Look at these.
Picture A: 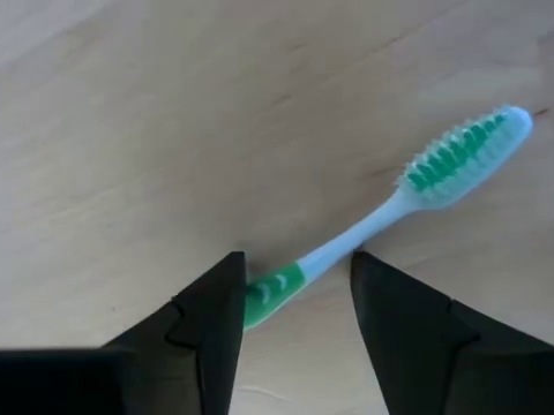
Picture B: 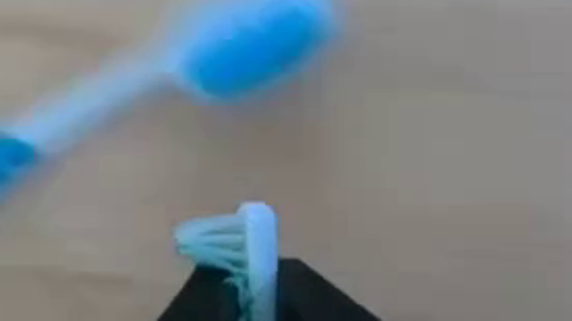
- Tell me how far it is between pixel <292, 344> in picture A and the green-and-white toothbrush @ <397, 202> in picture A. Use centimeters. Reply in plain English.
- It's about 5.4 cm.
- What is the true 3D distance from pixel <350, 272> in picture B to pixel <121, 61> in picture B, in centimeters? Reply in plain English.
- 6.2 cm or so.
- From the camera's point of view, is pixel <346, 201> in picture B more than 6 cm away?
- Yes.
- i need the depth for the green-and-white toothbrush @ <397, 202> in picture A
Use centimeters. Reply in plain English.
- The depth is 9.4 cm.
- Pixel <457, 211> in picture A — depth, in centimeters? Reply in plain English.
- 9.6 cm or so.
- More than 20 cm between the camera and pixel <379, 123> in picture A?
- No.
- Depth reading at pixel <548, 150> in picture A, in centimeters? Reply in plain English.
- The depth is 8.9 cm.
